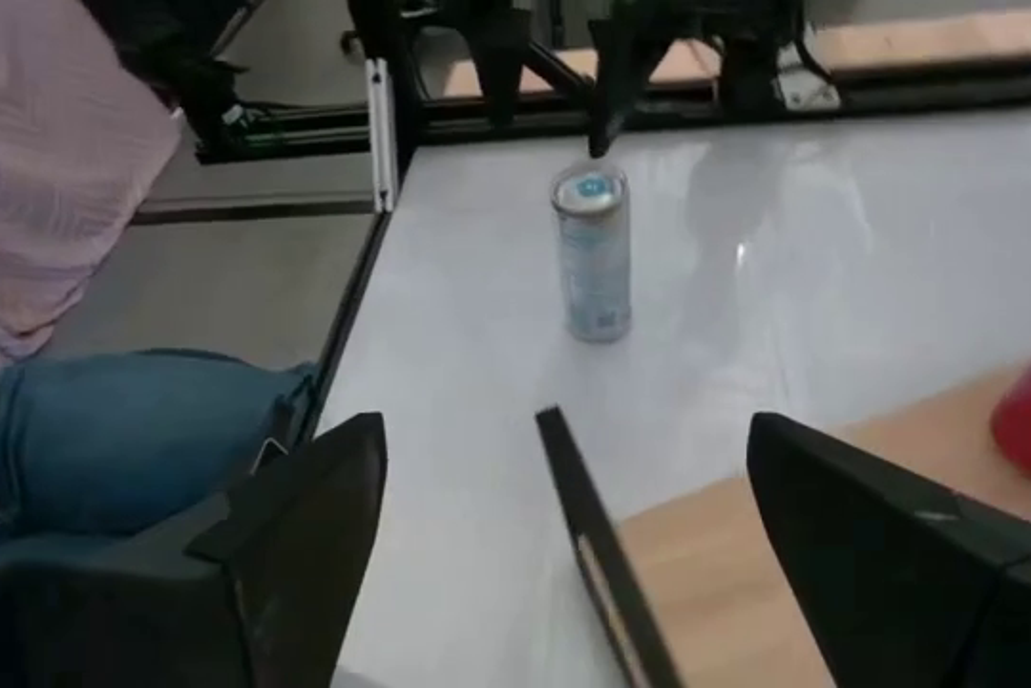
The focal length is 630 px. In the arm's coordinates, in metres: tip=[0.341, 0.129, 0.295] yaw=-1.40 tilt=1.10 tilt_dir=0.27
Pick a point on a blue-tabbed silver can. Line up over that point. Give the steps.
Blue-tabbed silver can: at (590, 184)
Spot straight below the gripper: (618, 648)
Offset right in the image ≈ 0.010 m (as if seen from straight overhead; perspective puts the point's pixel left of the landing spot)
Offset up in the image ≈ 0.288 m
Image right, in the arm's axes = (cos(yaw), sin(yaw)) = (cos(-1.40), sin(-1.40)) = (0.170, -0.985)
Image up, in the arm's axes = (-sin(yaw), cos(yaw)) = (0.985, 0.170)
Move = offset right * image right + offset up * image up = 0.010 * (0.170, -0.985) + 0.288 * (0.985, 0.170) = (0.285, 0.039) m
Goal = tip + move = (0.341, 0.129) + (0.285, 0.039) = (0.626, 0.168) m
Distance to move = sqrt(0.285^2 + 0.039^2) = 0.288 m
Lined up before the move (within 0.02 m)? 0.288 >= 0.02, so no
